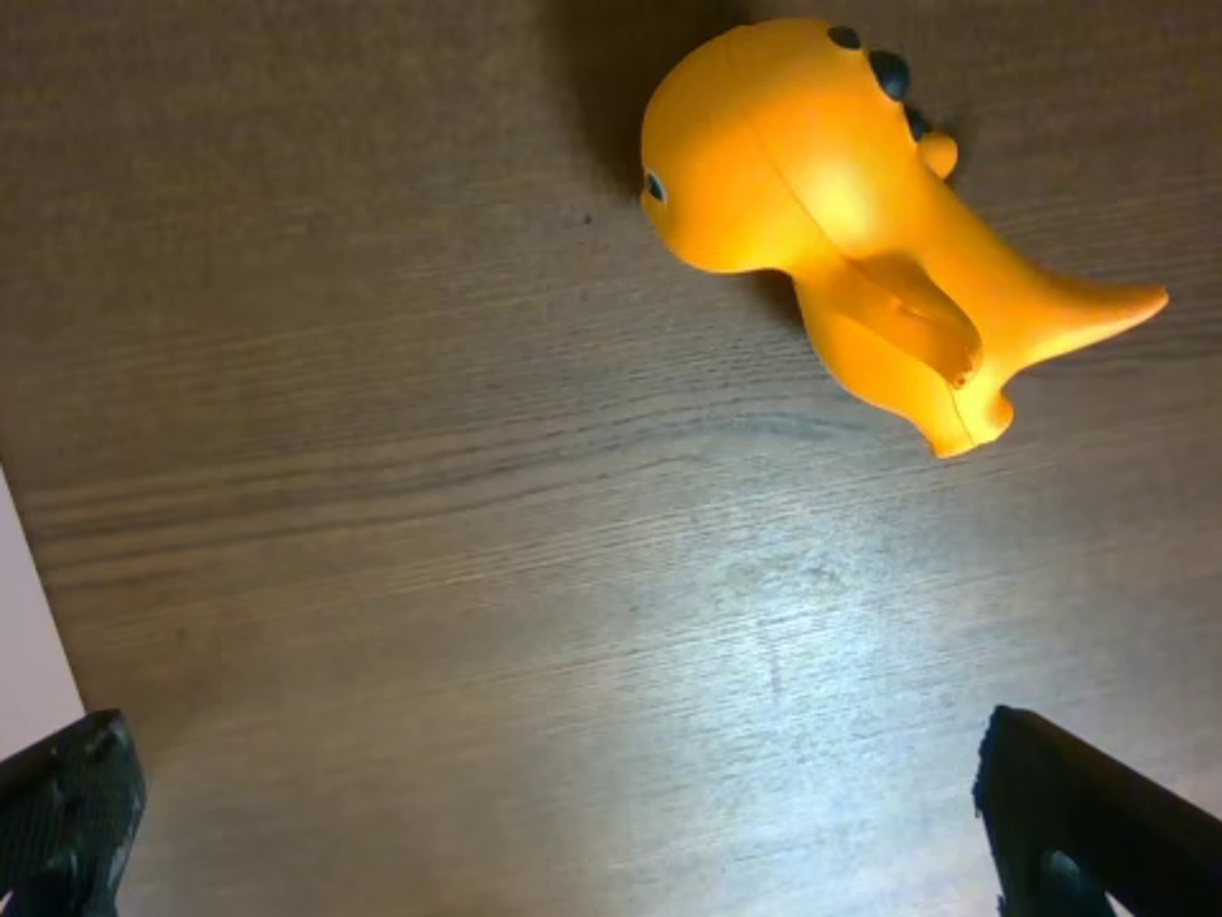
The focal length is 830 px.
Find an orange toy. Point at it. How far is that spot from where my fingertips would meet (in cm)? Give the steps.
Where the fingertips would meet: at (538, 759), depth ≈ 9.5 cm
Orange toy: at (798, 166), depth ≈ 19.9 cm
Ahead = object depth - fingertip depth = 19.9 - 9.5 = 10.4 cm
Right of the fingertips ≈ 6.2 cm
Down from the fingertips ≈ -10.5 cm
Total distance = √(ahead² + right² + down²) = √(10.4² + 6.2² + (-10.5)²) = 16.0 cm
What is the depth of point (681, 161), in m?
0.209
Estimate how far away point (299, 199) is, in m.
0.243
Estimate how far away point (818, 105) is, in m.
0.194
